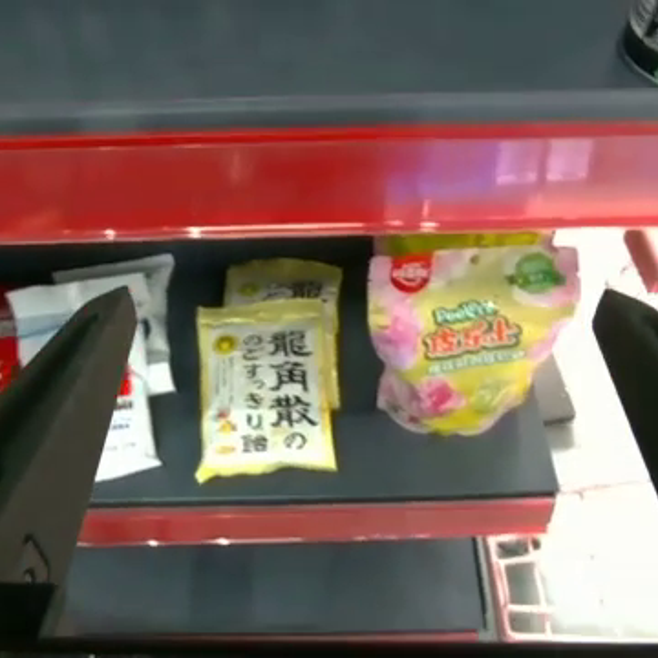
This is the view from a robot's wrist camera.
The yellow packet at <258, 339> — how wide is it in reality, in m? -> Around 0.123 m, I'd say.
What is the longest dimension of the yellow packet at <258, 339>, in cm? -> Probably 17.4 cm.
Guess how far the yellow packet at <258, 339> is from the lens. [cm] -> Its depth is about 61.3 cm.
